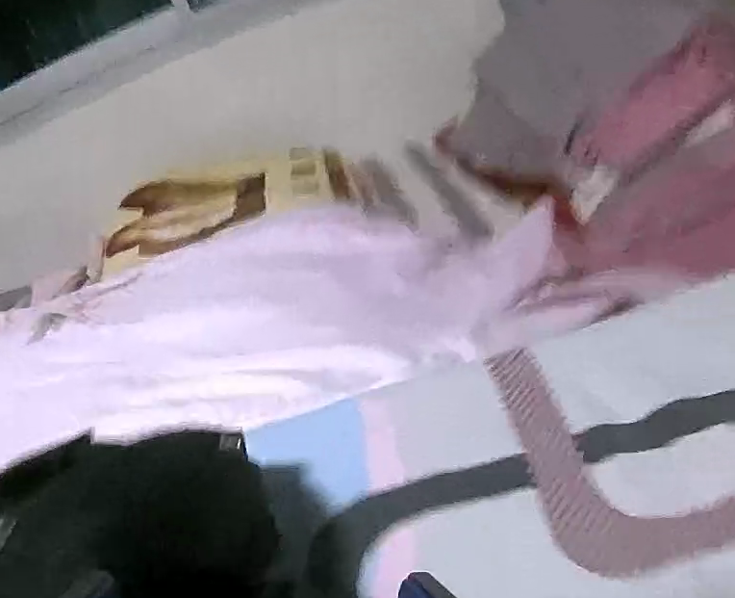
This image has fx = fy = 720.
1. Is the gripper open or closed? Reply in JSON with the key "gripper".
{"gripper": "open"}
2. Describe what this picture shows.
A blurry, tilted view of a pale pink cloth lying on a light surface with grey, pink and blue patterns, with a dark object in the lower left and more fabric in the upper right.
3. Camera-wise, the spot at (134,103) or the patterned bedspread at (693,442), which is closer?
the patterned bedspread at (693,442)
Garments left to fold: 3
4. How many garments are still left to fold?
There are 3 garments left to fold.
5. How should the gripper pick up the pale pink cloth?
Pinch a raised fold of the cloth and lift it slowly so it doesn't drag other things along.
